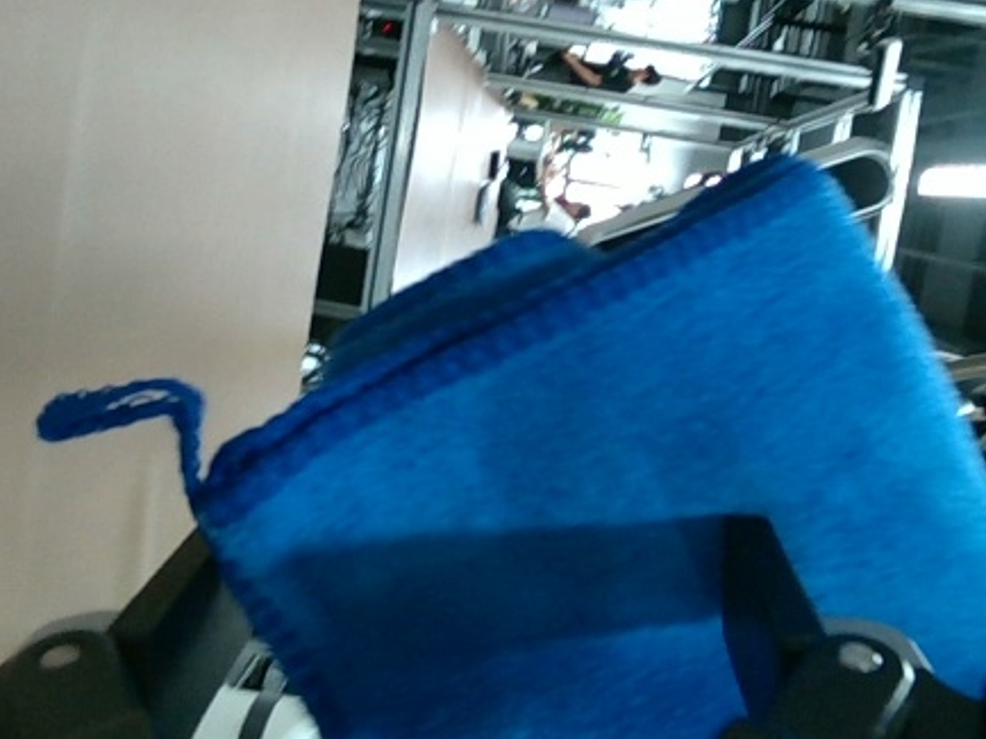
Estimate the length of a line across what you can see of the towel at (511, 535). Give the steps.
Physical size: about 12.1 cm
Edges: (252, 615), (955, 400)
Size in pixels = sqrt((955 - 252)^2 + (615 - 400)^2) = 735 px
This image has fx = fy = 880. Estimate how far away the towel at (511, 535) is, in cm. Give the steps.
Depth = focal length * physical size / size in pixels = 880 * 12.1 / 735 = 14.5 cm
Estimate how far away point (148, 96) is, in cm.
85.6
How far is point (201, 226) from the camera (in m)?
1.036
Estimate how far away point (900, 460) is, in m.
0.150
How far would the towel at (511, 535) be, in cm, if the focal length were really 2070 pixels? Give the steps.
Depth = focal length * physical size / size in pixels = 2070 * 12.1 / 735 = 34.1 cm
